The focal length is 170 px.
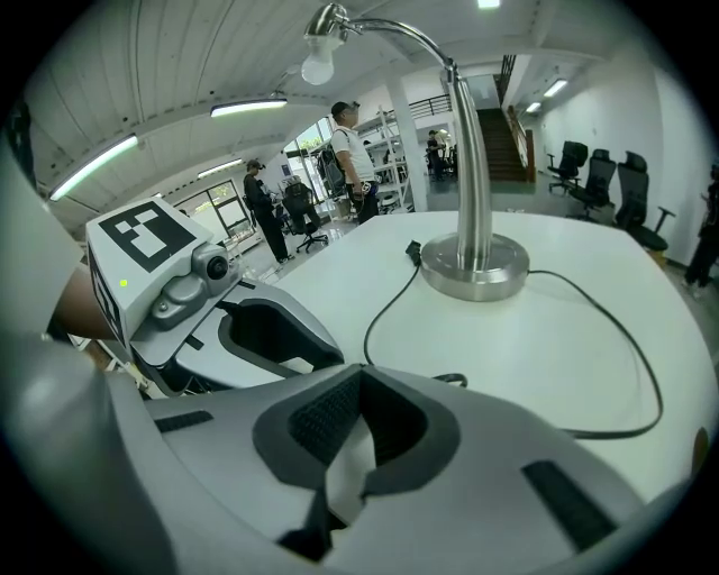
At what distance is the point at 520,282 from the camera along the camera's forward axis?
0.157m

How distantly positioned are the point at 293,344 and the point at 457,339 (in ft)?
0.498

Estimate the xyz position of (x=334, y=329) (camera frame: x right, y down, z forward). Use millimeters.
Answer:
(-34, 58, 205)

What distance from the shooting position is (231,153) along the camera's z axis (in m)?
2.765

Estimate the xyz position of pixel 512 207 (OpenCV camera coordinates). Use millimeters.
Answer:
(2575, -1299, 2183)

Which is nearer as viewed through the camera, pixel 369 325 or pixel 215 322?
pixel 215 322

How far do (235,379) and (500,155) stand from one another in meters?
4.781

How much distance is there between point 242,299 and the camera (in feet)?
0.390

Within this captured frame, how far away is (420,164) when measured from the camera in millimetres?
2486

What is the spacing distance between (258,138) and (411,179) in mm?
3630

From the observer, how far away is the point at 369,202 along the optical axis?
4.821 feet

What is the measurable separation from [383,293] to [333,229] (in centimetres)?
355.6

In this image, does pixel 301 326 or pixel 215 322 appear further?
pixel 301 326

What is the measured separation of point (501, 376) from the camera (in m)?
0.105

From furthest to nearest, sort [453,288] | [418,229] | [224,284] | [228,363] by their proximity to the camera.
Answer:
[418,229] > [453,288] > [224,284] > [228,363]

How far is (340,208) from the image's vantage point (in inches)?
137.80

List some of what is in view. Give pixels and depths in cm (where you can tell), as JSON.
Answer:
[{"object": "brushed-silver desk lamp", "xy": [469, 167], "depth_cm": 14.6}, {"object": "bare white bulb", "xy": [317, 65]}]

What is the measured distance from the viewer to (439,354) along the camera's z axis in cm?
14.2
